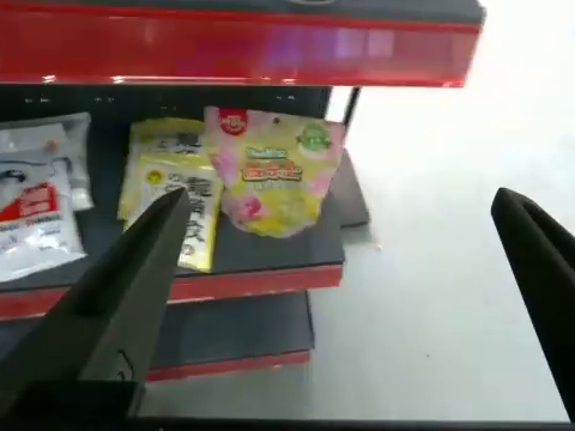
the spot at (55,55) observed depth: 0.213 m.
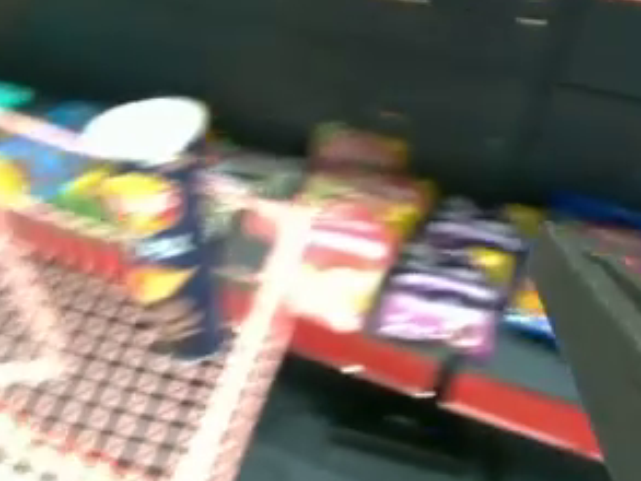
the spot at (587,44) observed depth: 0.804 m.
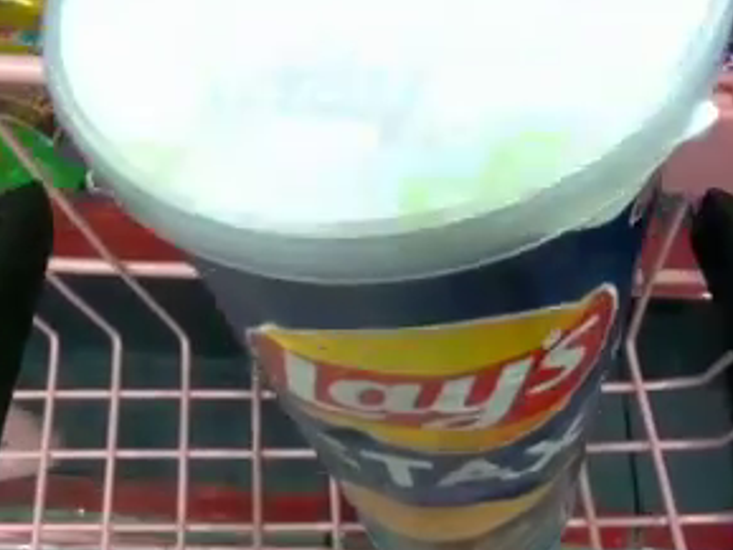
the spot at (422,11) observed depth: 0.081 m.
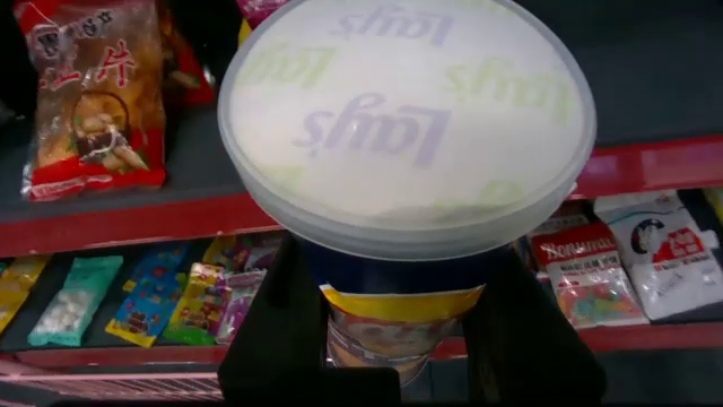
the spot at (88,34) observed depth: 0.393 m.
